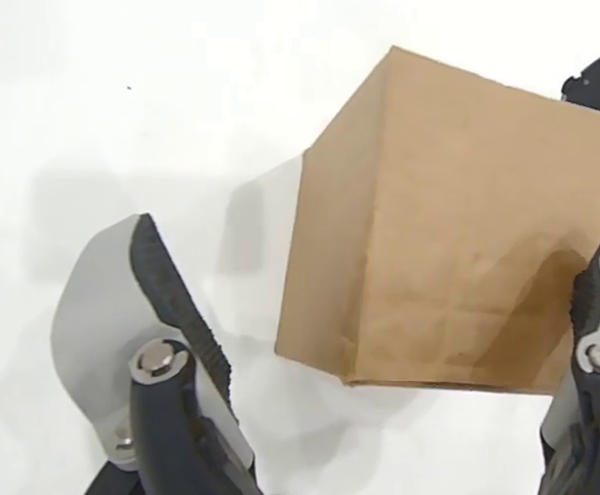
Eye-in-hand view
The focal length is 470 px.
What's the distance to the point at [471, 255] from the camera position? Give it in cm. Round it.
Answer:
11 centimeters
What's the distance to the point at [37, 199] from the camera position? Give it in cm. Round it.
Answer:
17 centimeters
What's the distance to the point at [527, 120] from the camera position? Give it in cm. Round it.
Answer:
12 centimeters
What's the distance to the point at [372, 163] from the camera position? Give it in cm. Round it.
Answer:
11 centimeters
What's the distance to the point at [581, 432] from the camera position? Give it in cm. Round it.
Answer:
7 centimeters
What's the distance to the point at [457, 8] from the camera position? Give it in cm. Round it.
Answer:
22 centimeters
